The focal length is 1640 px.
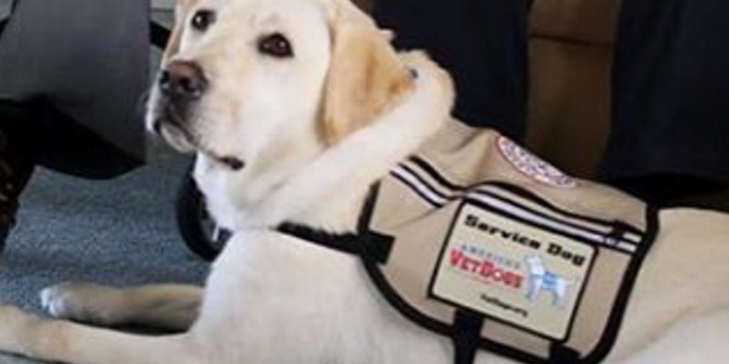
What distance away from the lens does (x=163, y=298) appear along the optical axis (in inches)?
57.4

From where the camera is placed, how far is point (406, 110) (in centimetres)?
128

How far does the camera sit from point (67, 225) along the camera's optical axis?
1836 mm

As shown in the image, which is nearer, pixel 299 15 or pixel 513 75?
pixel 299 15

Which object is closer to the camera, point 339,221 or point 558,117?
point 339,221

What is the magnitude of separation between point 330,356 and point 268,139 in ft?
0.56

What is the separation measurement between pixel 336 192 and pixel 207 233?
475 millimetres

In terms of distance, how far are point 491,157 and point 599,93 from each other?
38 cm

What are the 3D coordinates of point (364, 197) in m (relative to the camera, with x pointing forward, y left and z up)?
(1.26, 0.00, -0.01)

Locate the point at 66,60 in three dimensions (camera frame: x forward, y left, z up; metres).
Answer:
(1.53, 0.28, 0.11)

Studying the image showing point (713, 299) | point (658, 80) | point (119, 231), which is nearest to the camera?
point (713, 299)

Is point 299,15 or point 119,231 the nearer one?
point 299,15

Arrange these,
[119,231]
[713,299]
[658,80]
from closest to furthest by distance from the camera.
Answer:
[713,299] → [658,80] → [119,231]

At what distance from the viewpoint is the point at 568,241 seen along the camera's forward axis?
122 centimetres

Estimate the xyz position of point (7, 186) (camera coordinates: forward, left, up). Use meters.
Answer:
(1.46, 0.32, 0.00)

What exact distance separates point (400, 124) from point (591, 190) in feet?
0.52

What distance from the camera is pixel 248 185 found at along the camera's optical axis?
127 centimetres

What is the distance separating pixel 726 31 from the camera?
1.47 meters

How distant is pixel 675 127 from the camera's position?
4.78 ft

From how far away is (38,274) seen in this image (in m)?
1.63

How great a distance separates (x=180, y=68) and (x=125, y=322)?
35 centimetres

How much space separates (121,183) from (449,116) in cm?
83

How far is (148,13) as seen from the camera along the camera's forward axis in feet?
5.28
